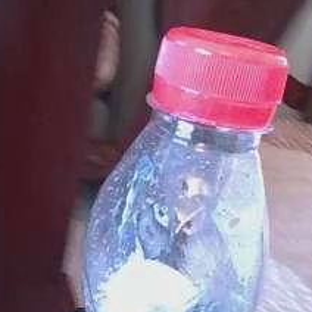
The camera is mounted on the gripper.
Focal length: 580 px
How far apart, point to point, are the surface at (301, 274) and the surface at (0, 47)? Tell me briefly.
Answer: ~75.1 cm
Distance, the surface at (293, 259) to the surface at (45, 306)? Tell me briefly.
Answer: Roughly 56.2 cm.
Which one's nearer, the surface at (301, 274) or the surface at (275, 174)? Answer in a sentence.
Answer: The closer one is the surface at (301, 274).
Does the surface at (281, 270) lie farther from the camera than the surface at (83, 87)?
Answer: Yep
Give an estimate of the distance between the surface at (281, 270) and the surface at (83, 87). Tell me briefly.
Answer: approx 60.3 cm
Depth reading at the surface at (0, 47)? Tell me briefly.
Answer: Somewhere near 70.7 cm.
